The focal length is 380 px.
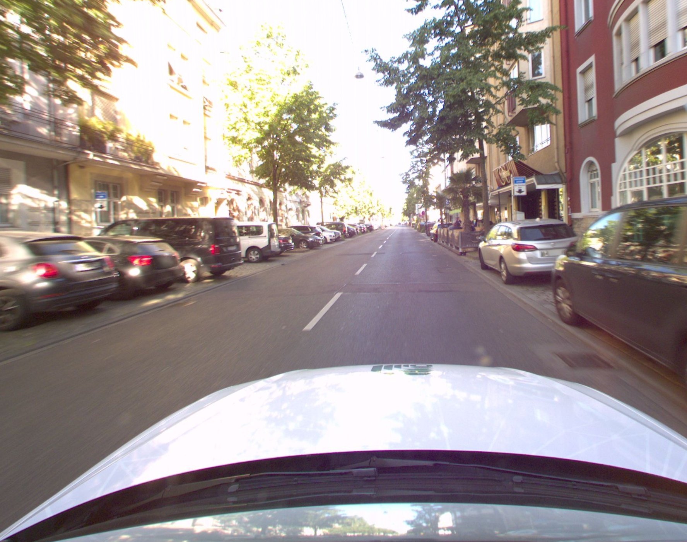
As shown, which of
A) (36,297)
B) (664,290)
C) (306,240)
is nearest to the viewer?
(664,290)

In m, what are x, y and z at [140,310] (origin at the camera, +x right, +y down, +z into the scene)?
(-3.89, 0.70, 8.22)

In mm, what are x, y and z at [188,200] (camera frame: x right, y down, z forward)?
(-8875, -4233, 23300)

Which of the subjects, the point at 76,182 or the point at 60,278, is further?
the point at 76,182

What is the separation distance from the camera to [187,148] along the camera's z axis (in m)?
21.9

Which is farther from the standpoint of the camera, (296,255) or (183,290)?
(296,255)

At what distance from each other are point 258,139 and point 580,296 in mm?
17536

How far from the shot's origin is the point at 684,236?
2.59 m

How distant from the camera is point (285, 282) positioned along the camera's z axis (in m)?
10.6

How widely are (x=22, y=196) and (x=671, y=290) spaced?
686 inches

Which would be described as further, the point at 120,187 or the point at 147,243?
the point at 120,187

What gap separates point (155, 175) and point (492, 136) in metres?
15.8

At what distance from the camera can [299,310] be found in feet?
23.0

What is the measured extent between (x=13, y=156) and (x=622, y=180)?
19.8 metres

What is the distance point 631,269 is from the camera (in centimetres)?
315

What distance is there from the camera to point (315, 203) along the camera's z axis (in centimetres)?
5391

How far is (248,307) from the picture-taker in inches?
298

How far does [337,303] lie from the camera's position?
7.28 metres

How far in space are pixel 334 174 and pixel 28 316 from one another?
33262 millimetres

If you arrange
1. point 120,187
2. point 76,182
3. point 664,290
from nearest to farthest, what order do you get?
point 664,290, point 76,182, point 120,187

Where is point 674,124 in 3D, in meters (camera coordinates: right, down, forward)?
(8.42, -3.62, 8.06)

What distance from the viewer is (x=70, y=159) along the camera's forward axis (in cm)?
1505

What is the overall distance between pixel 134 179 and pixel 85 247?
12669 millimetres
